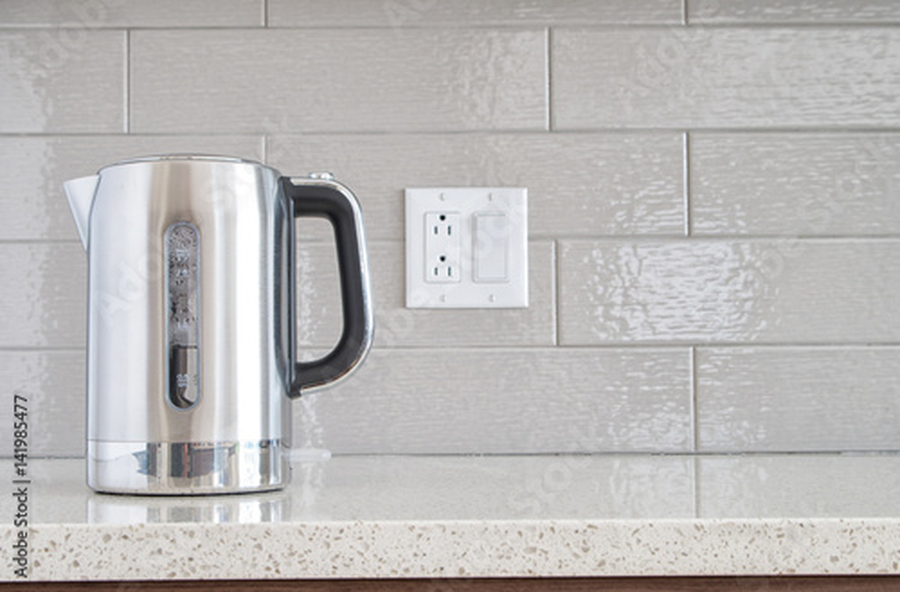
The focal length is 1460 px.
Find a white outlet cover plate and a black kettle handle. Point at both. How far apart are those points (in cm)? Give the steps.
White outlet cover plate: pixel (468, 247), depth ≈ 139.8 cm
Black kettle handle: pixel (350, 279), depth ≈ 114.3 cm
Difference in the image plane ≈ 10.2 cm
Depth difference = 139.8 − 114.3 = 25.5 cm
Straight-line distance = √(difference in the image plane² + depth difference²) = √(10.2² + 25.5²) = 27.5 cm
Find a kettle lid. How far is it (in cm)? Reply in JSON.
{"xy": [184, 159], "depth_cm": 107.7}
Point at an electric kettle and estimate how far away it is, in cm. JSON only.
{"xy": [206, 321], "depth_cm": 106.5}
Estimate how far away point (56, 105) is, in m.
1.402
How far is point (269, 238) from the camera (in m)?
1.100
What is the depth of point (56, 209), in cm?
139.4
